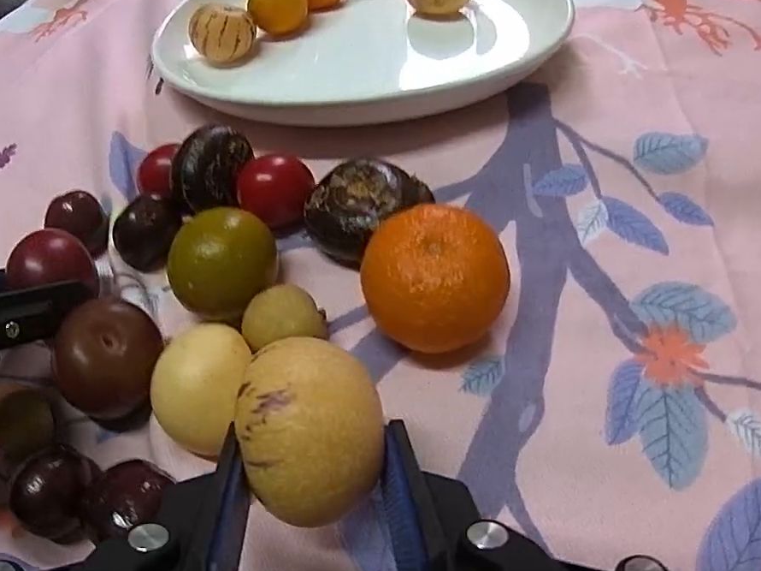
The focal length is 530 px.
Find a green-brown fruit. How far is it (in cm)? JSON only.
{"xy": [222, 259], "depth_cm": 17.1}
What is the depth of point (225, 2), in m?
0.331
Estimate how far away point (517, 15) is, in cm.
27.4
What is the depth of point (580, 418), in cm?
14.4
